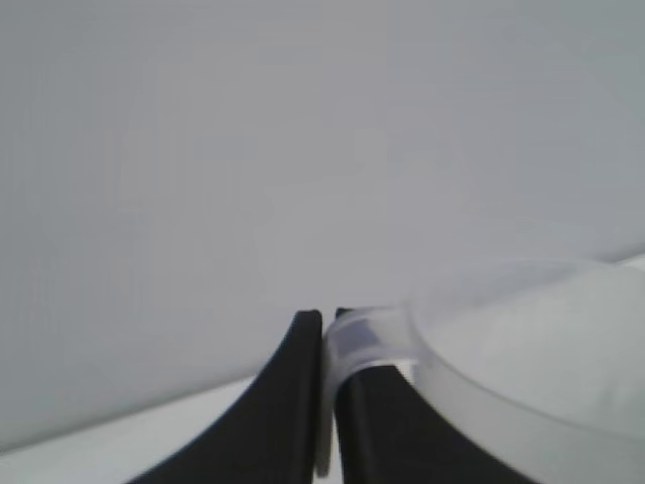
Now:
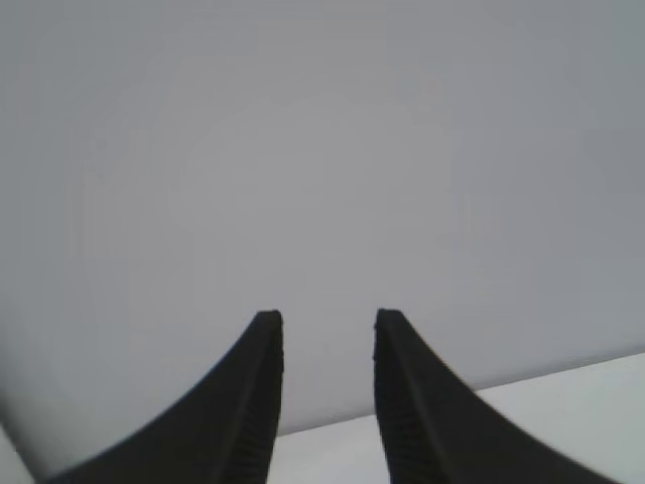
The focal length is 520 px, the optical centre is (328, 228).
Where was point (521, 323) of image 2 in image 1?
[311, 214]
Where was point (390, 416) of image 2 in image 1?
on the gripper
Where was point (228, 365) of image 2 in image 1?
on the gripper
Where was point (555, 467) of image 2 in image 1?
on the gripper
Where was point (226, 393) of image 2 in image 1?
on the gripper
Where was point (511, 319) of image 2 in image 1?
[297, 210]
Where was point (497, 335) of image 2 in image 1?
[280, 234]
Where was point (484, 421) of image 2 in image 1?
on the gripper
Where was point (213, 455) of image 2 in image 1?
on the gripper
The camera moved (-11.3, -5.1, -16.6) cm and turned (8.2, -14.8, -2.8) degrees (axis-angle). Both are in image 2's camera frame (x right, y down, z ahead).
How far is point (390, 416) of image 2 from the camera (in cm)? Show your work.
Same point in image 1: it moves with the camera, so can't triangulate
Depth ~ 10.2 cm
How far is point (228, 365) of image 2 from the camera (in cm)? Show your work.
Same point in image 1: it moves with the camera, so can't triangulate
Depth ~ 9.3 cm
